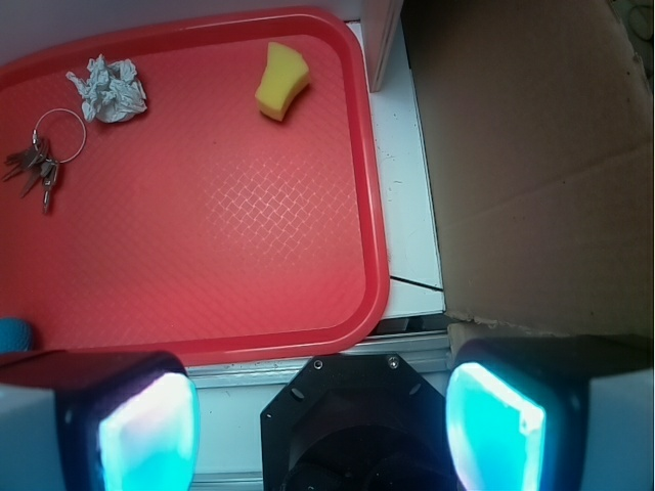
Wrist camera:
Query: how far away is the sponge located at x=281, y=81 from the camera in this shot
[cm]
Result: It's 27.5 cm away.
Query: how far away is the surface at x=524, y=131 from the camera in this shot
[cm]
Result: It's 16.4 cm away.
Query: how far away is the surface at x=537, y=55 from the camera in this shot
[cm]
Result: It's 14.5 cm away.
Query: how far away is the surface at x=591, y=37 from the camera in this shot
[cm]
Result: It's 11.3 cm away.
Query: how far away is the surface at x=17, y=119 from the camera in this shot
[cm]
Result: It's 30.4 cm away.
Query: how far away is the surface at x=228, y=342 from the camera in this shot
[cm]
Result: It's 28.5 cm away.
